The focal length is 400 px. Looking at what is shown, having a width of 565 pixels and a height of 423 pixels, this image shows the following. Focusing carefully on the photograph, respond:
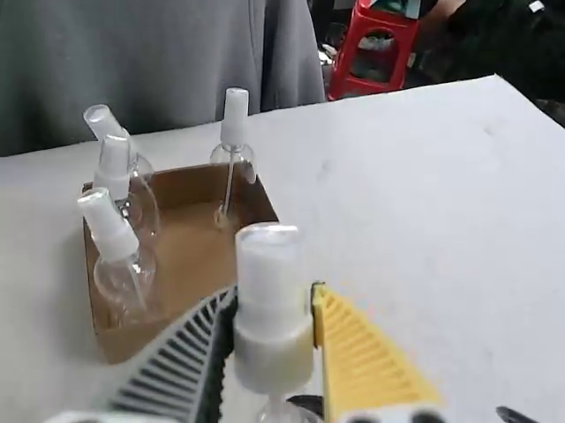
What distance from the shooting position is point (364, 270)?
1.287ft

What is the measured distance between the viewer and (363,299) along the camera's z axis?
1.220 feet

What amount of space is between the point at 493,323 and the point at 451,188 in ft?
0.567

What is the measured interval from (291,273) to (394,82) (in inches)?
66.30

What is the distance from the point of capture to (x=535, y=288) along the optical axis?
0.402m

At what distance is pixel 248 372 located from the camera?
11.2 centimetres

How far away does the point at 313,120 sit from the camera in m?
0.532

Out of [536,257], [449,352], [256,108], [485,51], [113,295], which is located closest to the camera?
[113,295]

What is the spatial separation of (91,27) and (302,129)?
258 millimetres

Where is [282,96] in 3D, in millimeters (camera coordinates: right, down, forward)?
(-1, -161, 551)

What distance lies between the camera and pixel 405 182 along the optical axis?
1.567ft

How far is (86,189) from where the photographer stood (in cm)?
35.8

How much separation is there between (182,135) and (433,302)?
13.32 inches

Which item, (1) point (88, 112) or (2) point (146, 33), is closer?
(1) point (88, 112)

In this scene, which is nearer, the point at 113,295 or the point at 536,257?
the point at 113,295

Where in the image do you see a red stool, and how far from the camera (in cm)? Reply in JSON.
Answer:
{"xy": [375, 48], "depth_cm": 164.8}

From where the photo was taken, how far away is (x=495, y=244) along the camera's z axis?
433 mm

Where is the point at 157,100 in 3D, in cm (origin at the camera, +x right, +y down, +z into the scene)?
(-14.9, -13.2, 47.3)
